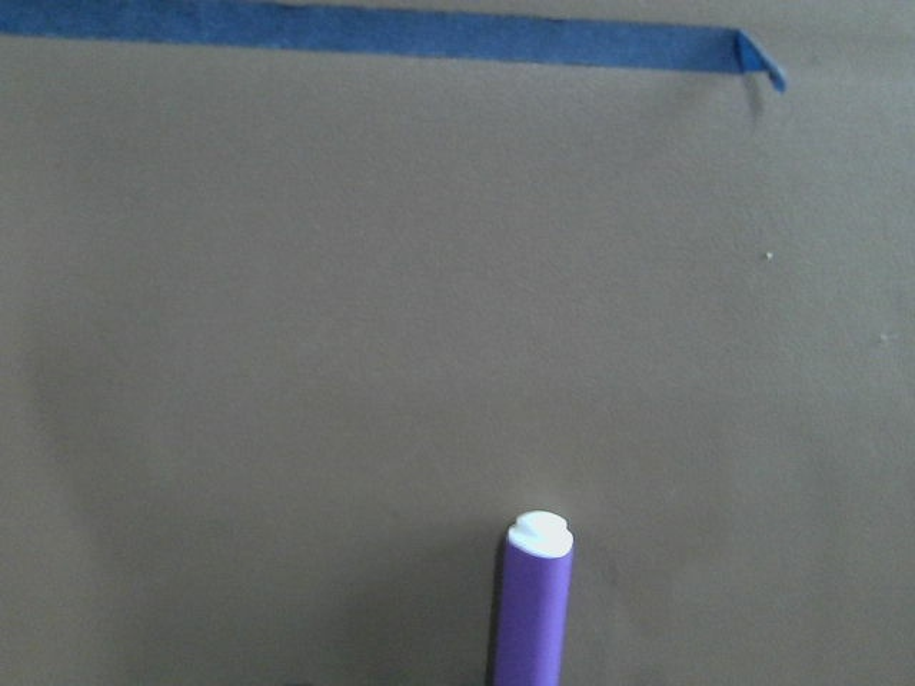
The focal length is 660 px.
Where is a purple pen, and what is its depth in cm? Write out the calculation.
Pixel: (538, 542)
Edges: (501, 596), (566, 603)
Size in pixels = sqrt((566 - 501)^2 + (603 - 596)^2) = 65 px
True size: about 1.6 cm
Distance from the camera = focal length * true size / size in pixels = 660 * 1.6 / 65 = 16.2 cm
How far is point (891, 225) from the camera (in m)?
0.159
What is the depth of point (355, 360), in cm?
15.9
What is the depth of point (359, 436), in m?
0.161
